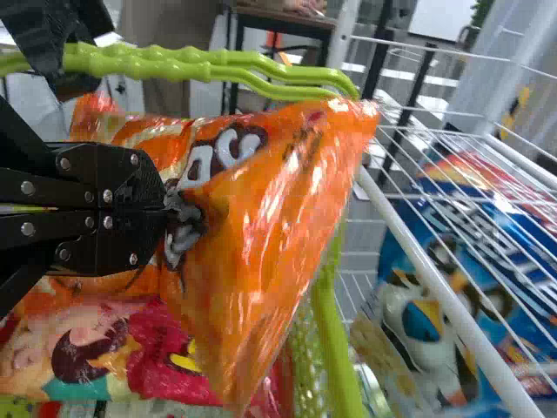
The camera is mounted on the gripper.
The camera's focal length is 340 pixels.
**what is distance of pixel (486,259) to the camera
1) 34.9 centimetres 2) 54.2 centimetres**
1

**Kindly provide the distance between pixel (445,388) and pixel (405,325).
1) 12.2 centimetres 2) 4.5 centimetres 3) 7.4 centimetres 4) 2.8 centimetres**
3

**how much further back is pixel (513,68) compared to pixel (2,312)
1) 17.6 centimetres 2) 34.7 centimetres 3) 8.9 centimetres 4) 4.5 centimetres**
2

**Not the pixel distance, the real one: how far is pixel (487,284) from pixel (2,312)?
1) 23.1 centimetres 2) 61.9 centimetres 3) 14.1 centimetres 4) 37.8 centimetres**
4

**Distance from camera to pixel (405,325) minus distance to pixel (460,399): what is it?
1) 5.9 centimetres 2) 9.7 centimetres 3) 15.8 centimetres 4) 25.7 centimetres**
1

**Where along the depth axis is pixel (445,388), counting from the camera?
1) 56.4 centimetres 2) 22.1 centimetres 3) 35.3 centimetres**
3

